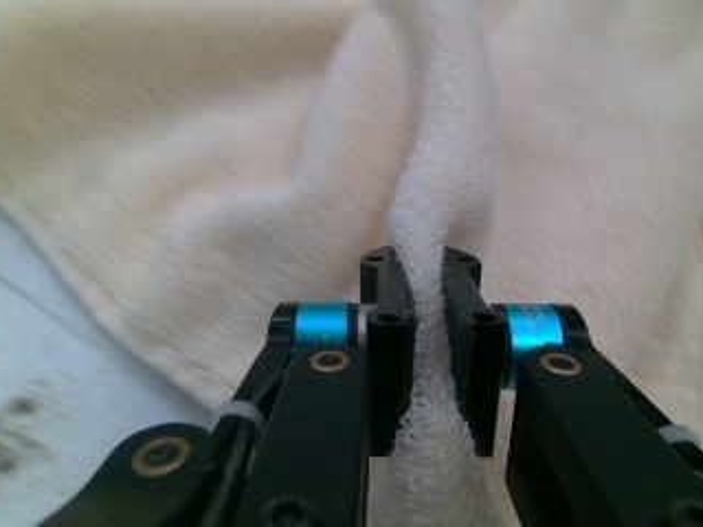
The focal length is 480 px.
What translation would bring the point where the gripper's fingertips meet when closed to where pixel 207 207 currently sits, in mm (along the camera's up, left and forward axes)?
(22, 51, 12)

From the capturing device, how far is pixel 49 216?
13.3 cm

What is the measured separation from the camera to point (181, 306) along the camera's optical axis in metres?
0.112

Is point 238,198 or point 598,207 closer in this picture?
point 238,198

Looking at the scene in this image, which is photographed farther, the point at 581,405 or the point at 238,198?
the point at 238,198

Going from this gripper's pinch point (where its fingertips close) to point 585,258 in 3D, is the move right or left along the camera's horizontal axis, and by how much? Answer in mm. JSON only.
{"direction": "right", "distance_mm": 57}

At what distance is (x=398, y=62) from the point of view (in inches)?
6.20

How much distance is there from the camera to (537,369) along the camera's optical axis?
68mm

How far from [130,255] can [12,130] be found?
0.049 meters

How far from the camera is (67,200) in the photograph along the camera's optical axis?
0.435 feet

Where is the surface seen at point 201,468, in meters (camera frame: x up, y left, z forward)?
(-0.024, 0.017, 0.055)

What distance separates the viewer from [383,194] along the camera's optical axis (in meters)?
0.134

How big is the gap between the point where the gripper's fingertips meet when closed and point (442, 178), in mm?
32

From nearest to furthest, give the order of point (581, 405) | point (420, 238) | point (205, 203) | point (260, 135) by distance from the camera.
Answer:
point (581, 405), point (420, 238), point (205, 203), point (260, 135)

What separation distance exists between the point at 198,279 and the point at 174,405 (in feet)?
0.095

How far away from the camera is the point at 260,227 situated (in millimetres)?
121

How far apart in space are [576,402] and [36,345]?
13.3 centimetres

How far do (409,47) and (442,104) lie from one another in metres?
0.032

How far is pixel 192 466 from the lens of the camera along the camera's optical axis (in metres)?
0.055

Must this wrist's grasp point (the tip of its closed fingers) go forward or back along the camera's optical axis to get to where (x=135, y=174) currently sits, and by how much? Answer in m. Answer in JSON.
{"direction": "forward", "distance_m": 0.025}

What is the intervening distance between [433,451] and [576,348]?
3.1 cm

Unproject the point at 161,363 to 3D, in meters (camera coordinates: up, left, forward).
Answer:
(-0.023, 0.043, 0.110)

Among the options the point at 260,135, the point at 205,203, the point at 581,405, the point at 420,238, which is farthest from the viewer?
the point at 260,135

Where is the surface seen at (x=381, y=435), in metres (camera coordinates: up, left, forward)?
(-0.030, -0.005, 0.083)

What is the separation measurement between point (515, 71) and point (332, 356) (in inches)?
6.14

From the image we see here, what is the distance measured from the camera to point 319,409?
2.41 inches
